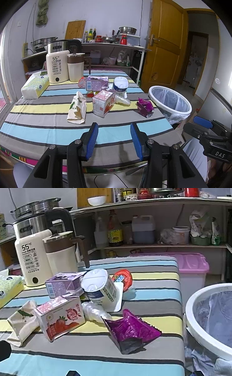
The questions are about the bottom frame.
how much farther the point at (222, 335) is than the striped bench near (104, 369): 0.151 m.
the point at (74, 344) depth (from camera): 0.270 m.
the point at (212, 328) z-depth: 0.366 m.
depth gap the point at (198, 228) vs the point at (60, 286): 0.848 m.
distance from camera to the point at (211, 254): 1.387 m.
distance from camera to the point at (206, 282): 1.465 m.
